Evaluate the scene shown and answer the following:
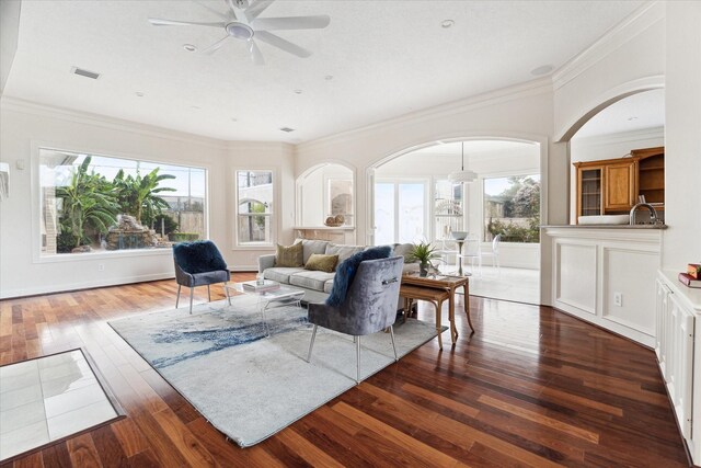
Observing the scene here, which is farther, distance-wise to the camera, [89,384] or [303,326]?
[303,326]

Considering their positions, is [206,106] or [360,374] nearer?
[360,374]

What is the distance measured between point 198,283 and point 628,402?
4454 mm

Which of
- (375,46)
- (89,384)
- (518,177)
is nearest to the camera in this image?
(89,384)

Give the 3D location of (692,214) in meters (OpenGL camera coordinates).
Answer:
(2.52, 0.15, -2.41)

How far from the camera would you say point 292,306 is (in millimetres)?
4547

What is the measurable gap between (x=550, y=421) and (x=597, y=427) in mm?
243

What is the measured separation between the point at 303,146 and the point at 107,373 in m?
6.06

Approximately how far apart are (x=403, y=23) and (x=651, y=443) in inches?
140

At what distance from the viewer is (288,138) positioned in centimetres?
732

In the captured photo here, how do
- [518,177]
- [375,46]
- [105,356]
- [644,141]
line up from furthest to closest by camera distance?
[518,177] > [644,141] > [375,46] > [105,356]

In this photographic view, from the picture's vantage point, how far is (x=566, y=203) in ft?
13.8

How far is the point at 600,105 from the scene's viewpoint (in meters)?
3.54

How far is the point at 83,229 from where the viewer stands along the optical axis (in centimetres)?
588

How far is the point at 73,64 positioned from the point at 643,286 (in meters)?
6.54

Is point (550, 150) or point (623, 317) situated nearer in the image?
point (623, 317)

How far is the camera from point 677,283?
2008 millimetres

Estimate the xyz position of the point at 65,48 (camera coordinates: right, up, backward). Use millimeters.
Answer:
(-3019, 1959, -3463)

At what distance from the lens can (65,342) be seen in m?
3.27

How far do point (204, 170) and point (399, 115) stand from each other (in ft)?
14.5

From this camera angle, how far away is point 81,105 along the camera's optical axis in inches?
206

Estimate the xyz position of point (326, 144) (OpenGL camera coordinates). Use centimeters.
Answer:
(-52, 198, -721)

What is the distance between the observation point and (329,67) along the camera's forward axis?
13.0 ft
